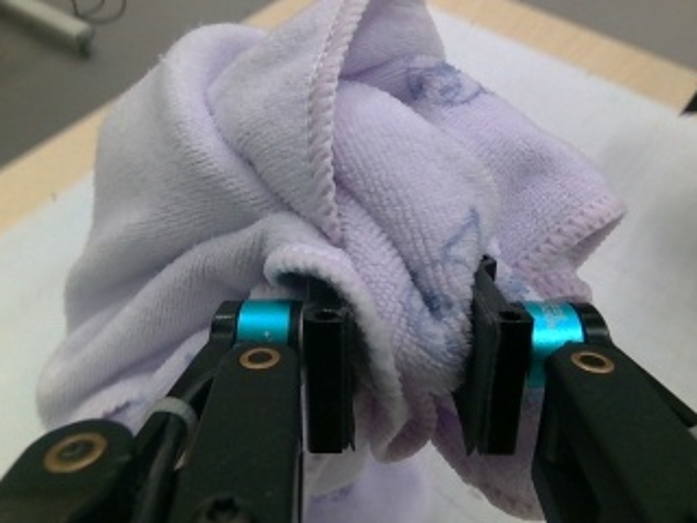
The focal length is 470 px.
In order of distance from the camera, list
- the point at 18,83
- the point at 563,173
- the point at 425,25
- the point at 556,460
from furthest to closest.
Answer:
the point at 18,83 > the point at 425,25 > the point at 563,173 > the point at 556,460

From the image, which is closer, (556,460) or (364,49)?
(556,460)

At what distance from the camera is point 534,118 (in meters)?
0.406

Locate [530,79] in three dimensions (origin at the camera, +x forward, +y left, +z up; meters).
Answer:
(0.436, -0.169, 0.169)

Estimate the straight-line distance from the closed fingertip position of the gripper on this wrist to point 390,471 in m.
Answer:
0.168

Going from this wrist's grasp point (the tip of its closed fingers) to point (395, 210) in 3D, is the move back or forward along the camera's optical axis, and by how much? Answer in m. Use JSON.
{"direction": "back", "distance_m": 0.024}

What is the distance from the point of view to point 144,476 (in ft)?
0.182

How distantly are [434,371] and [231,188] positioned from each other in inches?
2.05

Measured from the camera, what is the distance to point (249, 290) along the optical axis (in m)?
0.097

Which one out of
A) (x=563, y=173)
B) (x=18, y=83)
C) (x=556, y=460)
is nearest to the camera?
(x=556, y=460)

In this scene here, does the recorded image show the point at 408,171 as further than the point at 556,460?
Yes

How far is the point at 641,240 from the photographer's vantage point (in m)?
0.337

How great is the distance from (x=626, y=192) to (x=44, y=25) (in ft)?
5.720

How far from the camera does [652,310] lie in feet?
1.004

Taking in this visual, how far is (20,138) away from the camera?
1.273m

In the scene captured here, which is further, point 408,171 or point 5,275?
point 5,275

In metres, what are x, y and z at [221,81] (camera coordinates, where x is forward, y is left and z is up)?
(0.104, 0.028, 0.040)

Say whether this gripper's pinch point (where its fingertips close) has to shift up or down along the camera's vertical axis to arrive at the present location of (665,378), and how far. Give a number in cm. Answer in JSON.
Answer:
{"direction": "down", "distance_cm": 6.3}

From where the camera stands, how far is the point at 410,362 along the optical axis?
8.5 cm

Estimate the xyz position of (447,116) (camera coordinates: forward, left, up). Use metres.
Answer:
(0.126, -0.026, 0.039)

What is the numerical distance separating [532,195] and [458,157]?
0.095 ft

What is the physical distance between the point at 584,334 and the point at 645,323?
0.269 m

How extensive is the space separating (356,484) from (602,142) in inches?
13.16

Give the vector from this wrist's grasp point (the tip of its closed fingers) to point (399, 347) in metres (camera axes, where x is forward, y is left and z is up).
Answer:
(-0.028, 0.001, -0.008)

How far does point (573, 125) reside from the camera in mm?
403

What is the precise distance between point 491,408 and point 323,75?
0.066m

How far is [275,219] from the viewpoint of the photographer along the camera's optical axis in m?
0.092
